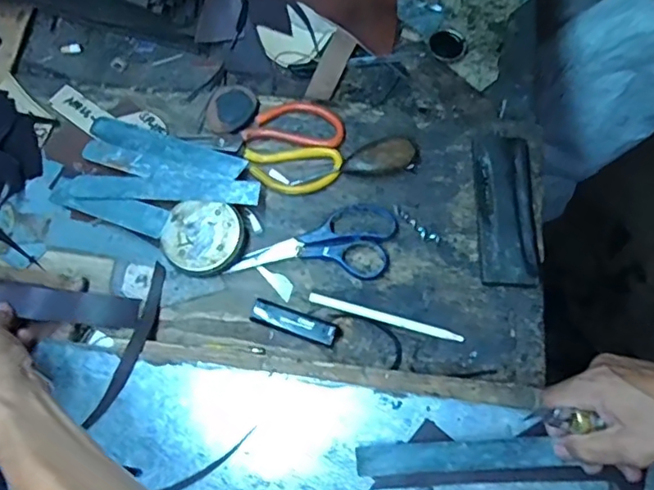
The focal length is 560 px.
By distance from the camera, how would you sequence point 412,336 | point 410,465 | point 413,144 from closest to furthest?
point 410,465
point 412,336
point 413,144

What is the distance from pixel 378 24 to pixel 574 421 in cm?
45.1

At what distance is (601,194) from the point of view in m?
1.466

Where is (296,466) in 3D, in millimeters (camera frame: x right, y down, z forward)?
(-26, 184, 463)

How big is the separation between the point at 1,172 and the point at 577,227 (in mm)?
1329

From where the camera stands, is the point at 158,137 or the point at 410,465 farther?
the point at 158,137

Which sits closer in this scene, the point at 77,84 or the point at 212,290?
the point at 212,290

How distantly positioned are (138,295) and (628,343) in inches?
51.28

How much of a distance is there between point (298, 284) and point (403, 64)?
27.4 cm

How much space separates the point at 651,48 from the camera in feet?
2.797

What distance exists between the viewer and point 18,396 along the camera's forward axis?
1.225 ft

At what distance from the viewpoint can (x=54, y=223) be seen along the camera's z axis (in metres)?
0.552

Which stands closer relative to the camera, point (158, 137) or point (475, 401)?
point (475, 401)

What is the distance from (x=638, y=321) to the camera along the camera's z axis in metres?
1.397

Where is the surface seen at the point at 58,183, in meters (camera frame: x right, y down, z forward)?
(-0.266, -0.061, 0.553)

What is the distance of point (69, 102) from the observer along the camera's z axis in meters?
0.584

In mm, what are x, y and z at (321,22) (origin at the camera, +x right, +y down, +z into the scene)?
(-6, -248, 622)

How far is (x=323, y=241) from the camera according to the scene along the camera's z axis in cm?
53.2

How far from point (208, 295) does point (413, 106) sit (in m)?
0.290

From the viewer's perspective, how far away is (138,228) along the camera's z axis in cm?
52.8

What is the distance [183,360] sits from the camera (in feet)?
1.604

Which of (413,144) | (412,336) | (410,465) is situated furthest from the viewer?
(413,144)

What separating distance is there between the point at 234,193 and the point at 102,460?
26.5 centimetres
